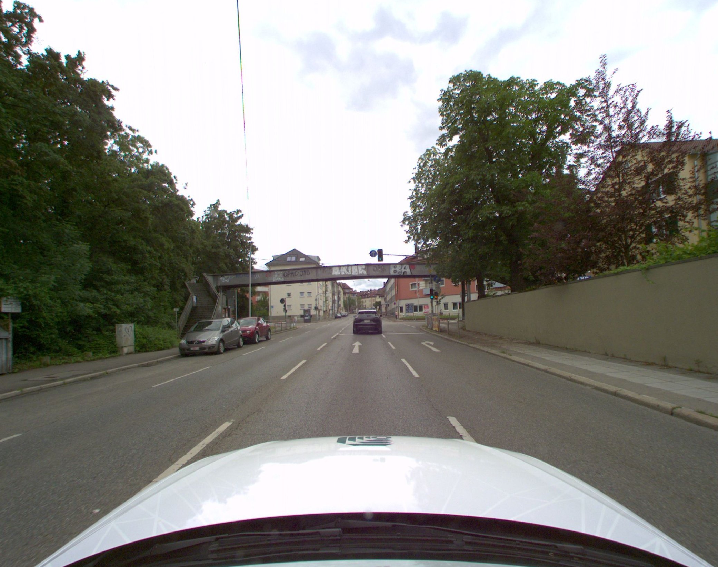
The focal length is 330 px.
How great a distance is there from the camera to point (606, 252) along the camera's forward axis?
985cm

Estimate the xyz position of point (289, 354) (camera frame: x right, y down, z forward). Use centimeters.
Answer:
(-268, 270, 1266)

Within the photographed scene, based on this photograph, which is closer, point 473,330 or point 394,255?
point 473,330

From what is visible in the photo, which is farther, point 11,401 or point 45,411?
point 11,401

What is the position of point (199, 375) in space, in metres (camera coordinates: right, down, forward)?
(-4.38, 2.52, 9.02)

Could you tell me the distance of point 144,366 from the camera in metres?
12.1

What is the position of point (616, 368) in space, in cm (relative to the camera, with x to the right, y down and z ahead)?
(564, 186, 721)

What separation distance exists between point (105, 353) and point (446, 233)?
16.4 meters

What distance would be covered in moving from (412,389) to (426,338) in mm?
12468

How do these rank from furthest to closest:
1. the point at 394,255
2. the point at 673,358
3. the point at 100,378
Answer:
the point at 394,255
the point at 100,378
the point at 673,358

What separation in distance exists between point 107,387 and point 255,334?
11211 millimetres

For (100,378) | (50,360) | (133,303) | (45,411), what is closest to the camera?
(45,411)

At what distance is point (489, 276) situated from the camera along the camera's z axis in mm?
22572

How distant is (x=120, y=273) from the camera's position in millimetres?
16855

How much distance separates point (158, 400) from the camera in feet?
20.9

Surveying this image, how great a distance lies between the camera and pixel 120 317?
15208mm

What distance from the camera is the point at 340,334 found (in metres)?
22.8

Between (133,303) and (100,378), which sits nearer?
(100,378)

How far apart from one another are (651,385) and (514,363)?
3.66 m

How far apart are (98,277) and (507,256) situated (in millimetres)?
18863

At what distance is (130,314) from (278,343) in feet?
23.1

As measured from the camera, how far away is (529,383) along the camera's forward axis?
6804mm

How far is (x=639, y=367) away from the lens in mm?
7194
